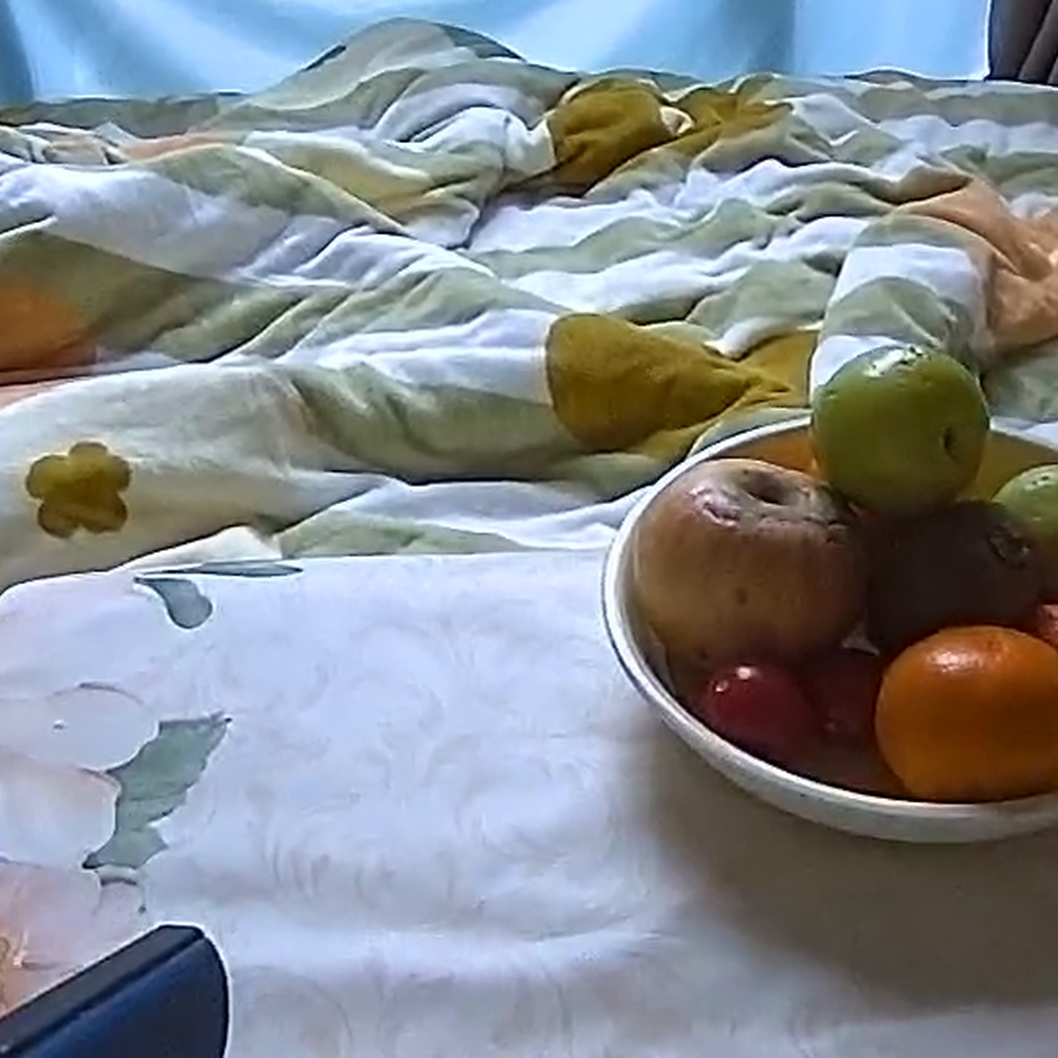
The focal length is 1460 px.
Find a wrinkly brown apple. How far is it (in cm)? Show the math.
Position in the image: (752, 559)
Opposite edges: (630, 574), (865, 551)
Apparent size = sqrt((865 - 630)^2 + (574 - 551)^2) = 236 px
Real size ≈ 6.9 cm
Distance = focal length * real size / apparent size = 1460 * 6.9 / 236 = 42.7 cm
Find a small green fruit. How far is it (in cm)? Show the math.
Position in the image: (893, 418)
Opposite edges: (814, 453), (986, 410)
Apparent size = sqrt((986 - 814)^2 + (453 - 410)^2) = 177 px
Real size ≈ 5.3 cm
Distance = focal length * real size / apparent size = 1460 * 5.3 / 177 = 43.7 cm
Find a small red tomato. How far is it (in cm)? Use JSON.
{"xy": [752, 701], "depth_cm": 39.9}
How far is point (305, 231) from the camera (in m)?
1.015
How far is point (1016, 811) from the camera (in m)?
0.371
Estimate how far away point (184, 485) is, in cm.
81.6
